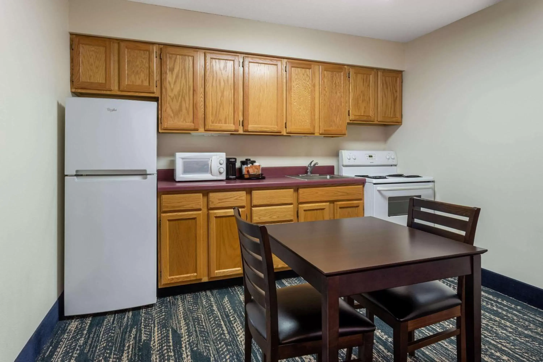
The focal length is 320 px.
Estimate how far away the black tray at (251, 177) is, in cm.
324.4
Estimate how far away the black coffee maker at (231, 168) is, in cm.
316.2
